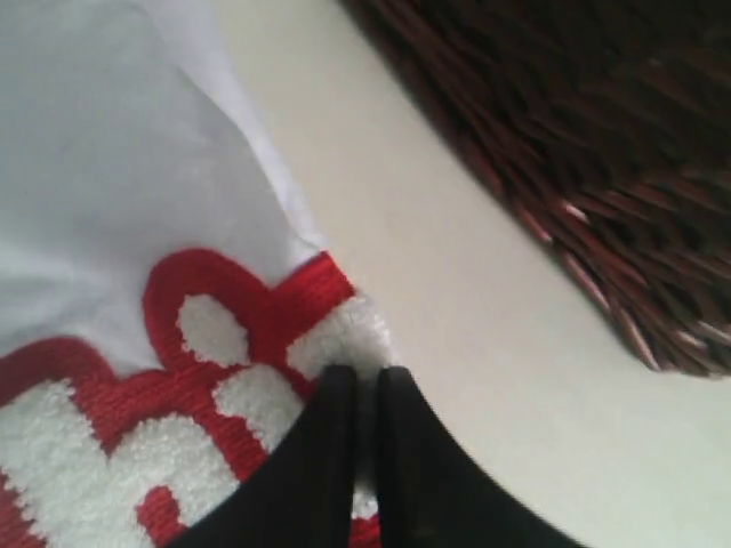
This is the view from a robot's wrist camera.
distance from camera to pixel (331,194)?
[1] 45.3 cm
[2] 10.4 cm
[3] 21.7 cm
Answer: 3
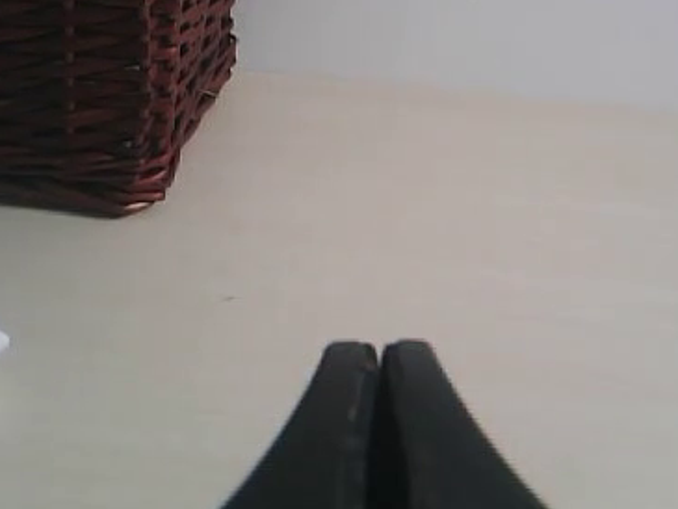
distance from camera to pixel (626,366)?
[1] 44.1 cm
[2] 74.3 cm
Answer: 1
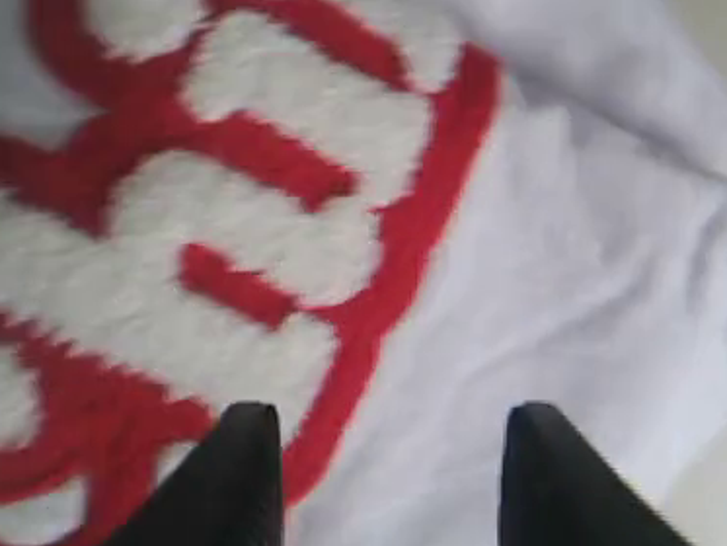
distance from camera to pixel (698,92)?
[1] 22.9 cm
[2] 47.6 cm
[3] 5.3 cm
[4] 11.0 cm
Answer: 1
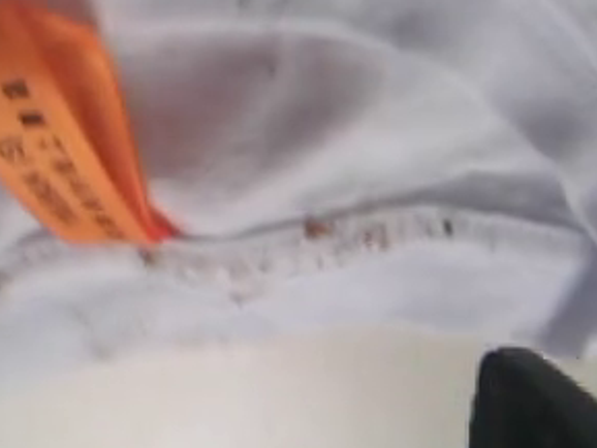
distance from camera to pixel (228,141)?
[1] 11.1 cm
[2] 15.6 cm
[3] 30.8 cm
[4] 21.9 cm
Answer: 2
